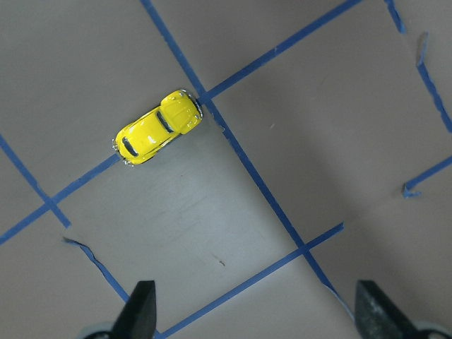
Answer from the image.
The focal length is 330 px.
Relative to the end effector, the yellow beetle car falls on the left.
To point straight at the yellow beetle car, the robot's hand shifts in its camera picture up.
